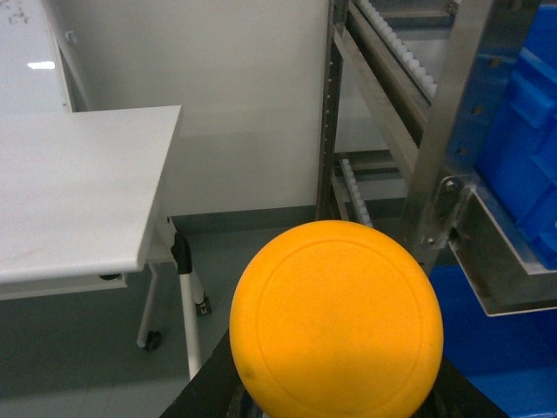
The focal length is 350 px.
Input: What distance separates the yellow button near (337, 317) from the camera?
Output: Looks like 68 millimetres.
Input: Find the depth of the point at (493, 94).
Output: Estimated at 361 millimetres.
Input: between the metal roller rack near (444, 131) and the point at (392, 13) which is further from camera
Output: The point at (392, 13) is the farther one.
